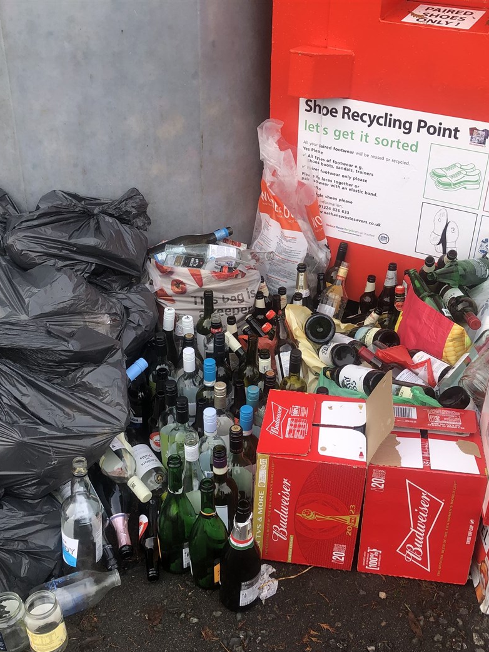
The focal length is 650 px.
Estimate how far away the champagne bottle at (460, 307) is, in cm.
295.5
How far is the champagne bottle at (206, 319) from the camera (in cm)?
322.5
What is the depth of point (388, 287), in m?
3.513
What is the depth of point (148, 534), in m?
2.545
